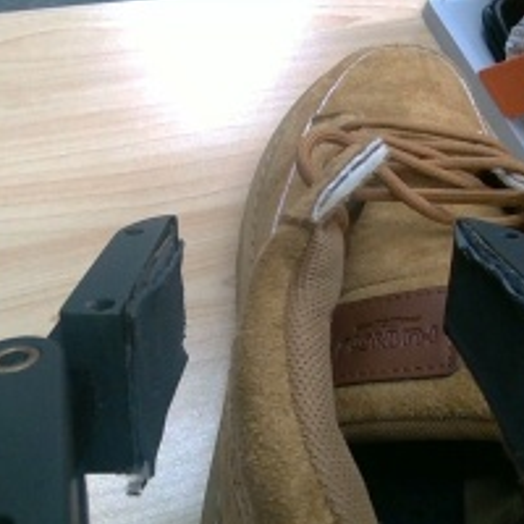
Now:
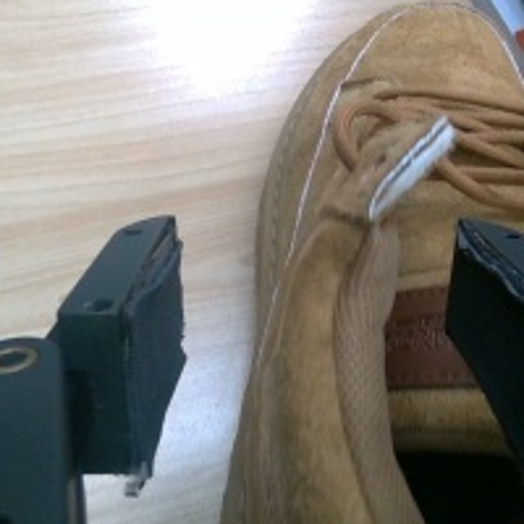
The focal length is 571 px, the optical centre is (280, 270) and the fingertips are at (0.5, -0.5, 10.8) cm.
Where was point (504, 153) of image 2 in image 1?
[455, 176]
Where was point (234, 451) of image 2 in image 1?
[214, 457]
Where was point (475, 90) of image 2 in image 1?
[432, 122]
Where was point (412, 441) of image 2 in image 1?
[367, 430]
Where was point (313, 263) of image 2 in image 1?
[268, 260]
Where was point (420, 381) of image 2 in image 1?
[375, 376]
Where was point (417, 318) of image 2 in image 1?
[375, 322]
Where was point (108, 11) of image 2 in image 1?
[103, 54]
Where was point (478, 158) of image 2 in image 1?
[434, 182]
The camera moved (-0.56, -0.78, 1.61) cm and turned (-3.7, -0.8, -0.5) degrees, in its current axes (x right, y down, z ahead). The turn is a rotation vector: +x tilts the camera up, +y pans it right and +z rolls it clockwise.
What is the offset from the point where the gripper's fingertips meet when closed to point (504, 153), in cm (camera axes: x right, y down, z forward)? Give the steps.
Match in image 1: (455, 176)
Lens distortion: small
Without the rotation = (455, 176) rotated by (3.7, 0.8, 0.5) degrees = (467, 139)
Parallax in x = 467 - 504 = -37 px
Pixels from centre = 467 - 280 = 187 px
Depth = (focal length * move right - pixels from centre * move ahead) / parallax = (571 * (-0.56) - 187 * 1.61) / (-37) = (-319.76 - 301.07) / (-37) = -620.83 / (-37) = 16.8 cm
Right of the camera = (x - centre x) * depth / focal length = (504 - 280) * 16.8 / 571 = 6.6 cm
Down from the camera = (y - centre y) * depth / focal length = (153 - 270) * 16.8 / 571 = -3.4 cm
From the fingertips = (right, down, depth) - fingertips = (6.6, -3.4, 16.8) - (0.5, -0.5, 10.8) = (6.1, -2.9, 6.0) cm
Between the fingers? no
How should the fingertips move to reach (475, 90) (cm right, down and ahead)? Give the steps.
Match in image 1: (432, 122)
Lens distortion: small
Without the rotation = (432, 122) rotated by (3.7, 0.8, 0.5) degrees = (445, 83)
Parallax in x = 445 - 475 = -30 px
Pixels from centre = 445 - 280 = 165 px
Depth = (focal length * move right - pixels from centre * move ahead) / parallax = (571 * (-0.56) - 165 * 1.61) / (-30) = (-319.76 - 265.65) / (-30) = -585.41 / (-30) = 19.5 cm
Right of the camera = (x - centre x) * depth / focal length = (475 - 280) * 19.5 / 571 = 6.7 cm
Down from the camera = (y - centre y) * depth / focal length = (90 - 270) * 19.5 / 571 = -6.1 cm
From the fingertips = (right, down, depth) - fingertips = (6.7, -6.1, 19.5) - (0.5, -0.5, 10.8) = (6.2, -5.6, 8.7) cm
Between the fingers? no
